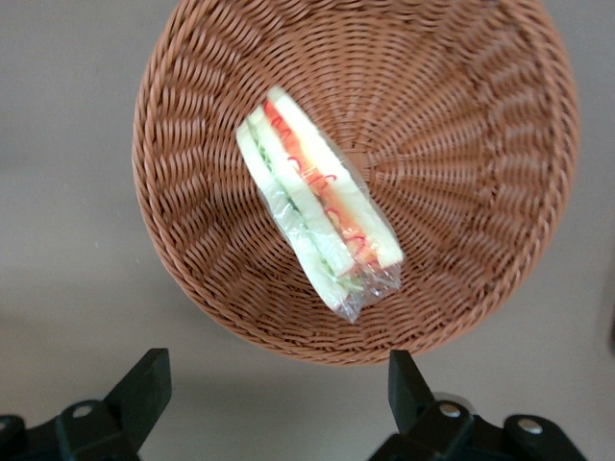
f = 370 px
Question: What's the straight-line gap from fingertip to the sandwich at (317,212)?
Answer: approx. 78 mm

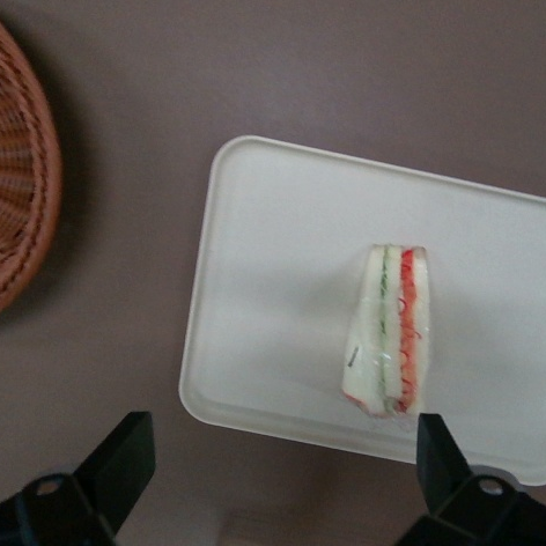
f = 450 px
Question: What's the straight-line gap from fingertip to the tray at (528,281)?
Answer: approx. 305 mm

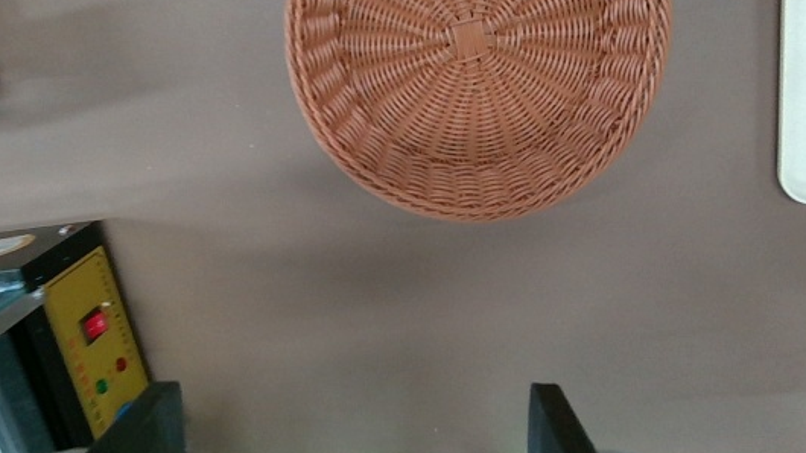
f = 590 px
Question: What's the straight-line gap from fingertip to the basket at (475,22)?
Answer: approx. 383 mm

